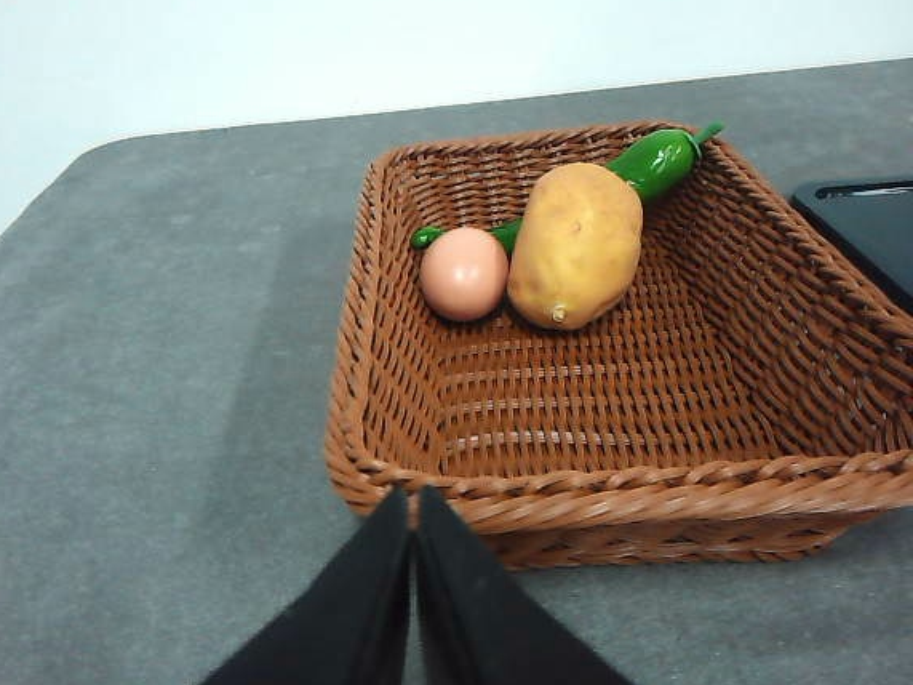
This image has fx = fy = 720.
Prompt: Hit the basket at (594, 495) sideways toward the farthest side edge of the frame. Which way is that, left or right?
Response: left

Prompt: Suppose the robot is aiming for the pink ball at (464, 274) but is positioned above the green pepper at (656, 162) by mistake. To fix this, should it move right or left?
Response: left

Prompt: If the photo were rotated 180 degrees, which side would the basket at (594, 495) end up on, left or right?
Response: left

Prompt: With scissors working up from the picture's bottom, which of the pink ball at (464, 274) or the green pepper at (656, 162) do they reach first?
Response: the pink ball

